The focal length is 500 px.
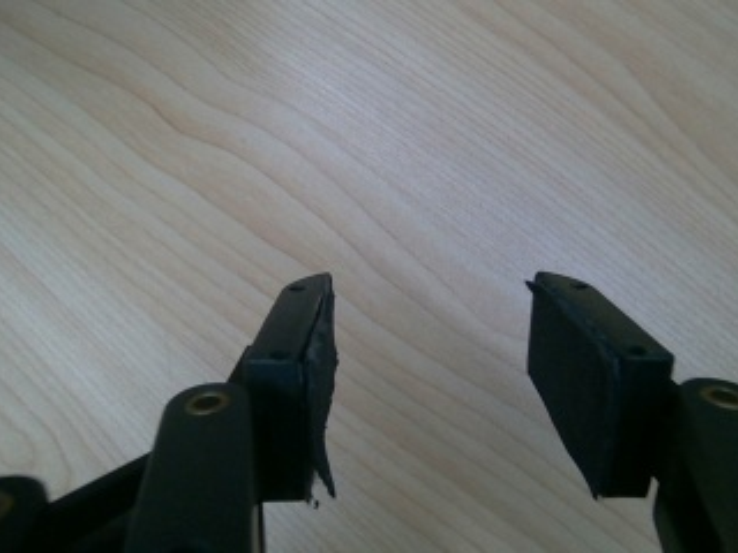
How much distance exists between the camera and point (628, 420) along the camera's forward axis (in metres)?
0.070

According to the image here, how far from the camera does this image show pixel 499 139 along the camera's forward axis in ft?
0.587

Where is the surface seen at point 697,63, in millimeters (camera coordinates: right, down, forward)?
(125, -81, 184)

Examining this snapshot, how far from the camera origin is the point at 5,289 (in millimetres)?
171

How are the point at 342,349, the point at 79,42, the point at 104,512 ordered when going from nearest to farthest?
the point at 104,512
the point at 342,349
the point at 79,42

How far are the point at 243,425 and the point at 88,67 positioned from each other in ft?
0.595

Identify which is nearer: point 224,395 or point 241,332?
point 224,395

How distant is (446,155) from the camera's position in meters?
0.178

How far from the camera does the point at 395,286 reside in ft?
0.551

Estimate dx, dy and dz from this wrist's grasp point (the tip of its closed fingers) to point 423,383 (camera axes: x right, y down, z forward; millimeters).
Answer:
(4, 26, 49)

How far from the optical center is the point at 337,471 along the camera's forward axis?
0.510ft

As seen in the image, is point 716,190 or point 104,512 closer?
point 104,512

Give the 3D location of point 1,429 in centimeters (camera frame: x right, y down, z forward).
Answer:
(-11.5, 4.8, 16.1)

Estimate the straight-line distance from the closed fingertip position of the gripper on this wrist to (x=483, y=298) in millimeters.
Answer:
60

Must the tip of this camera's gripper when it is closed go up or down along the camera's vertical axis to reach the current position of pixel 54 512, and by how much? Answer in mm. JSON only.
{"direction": "down", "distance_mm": 19}

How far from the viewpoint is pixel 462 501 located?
0.152 metres

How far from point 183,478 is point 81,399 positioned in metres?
0.129

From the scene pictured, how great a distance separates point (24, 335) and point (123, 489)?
13.1 centimetres

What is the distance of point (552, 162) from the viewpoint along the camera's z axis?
0.176m

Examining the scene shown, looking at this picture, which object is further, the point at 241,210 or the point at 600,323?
the point at 241,210

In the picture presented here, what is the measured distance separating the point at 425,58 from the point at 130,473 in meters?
0.170

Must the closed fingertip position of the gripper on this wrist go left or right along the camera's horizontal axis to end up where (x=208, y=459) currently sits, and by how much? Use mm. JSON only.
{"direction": "left", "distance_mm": 32}

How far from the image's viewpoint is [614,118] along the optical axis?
0.180m

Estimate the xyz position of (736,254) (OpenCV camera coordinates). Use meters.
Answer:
(0.128, -0.008, 0.167)

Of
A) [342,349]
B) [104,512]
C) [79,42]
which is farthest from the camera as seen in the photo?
[79,42]

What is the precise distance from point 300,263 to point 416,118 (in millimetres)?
68

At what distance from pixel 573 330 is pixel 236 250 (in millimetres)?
122
